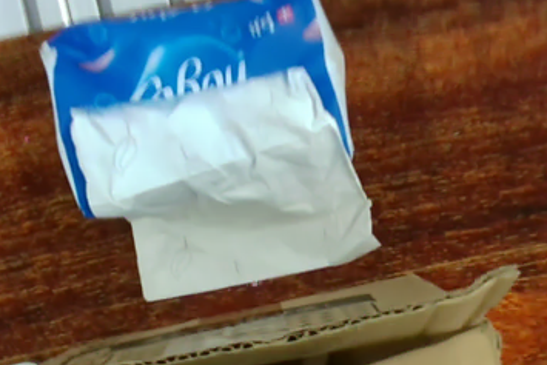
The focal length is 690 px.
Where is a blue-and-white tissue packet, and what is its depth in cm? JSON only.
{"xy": [199, 88], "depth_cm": 34.0}
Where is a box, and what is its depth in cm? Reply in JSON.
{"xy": [376, 350], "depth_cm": 25.4}
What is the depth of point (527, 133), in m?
0.398
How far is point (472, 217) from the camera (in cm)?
39.9
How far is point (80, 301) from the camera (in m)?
0.396
